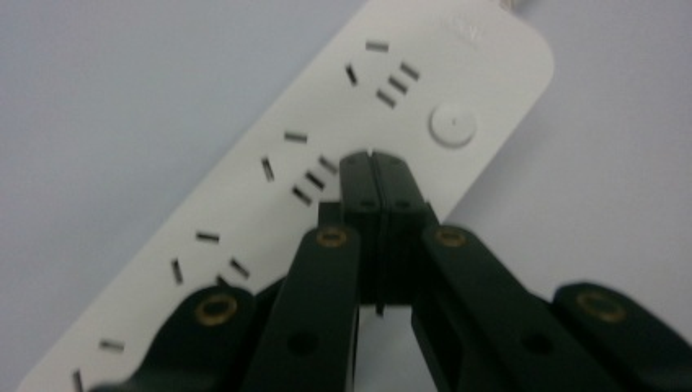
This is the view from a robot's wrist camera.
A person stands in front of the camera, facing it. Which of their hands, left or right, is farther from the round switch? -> right
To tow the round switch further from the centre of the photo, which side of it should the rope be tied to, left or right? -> right
